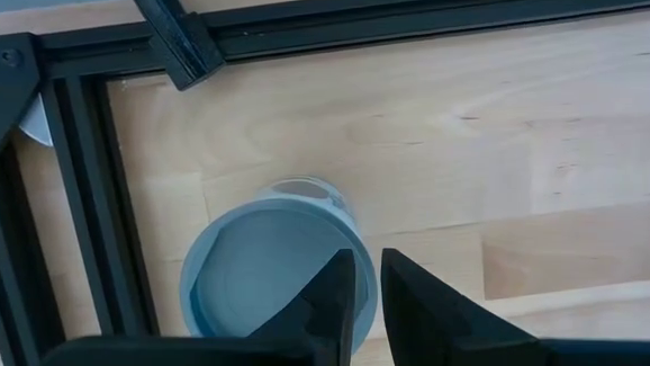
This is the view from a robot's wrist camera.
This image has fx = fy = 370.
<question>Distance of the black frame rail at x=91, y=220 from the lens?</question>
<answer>17.8 cm</answer>
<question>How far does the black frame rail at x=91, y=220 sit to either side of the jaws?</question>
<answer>Left by 12.8 cm</answer>
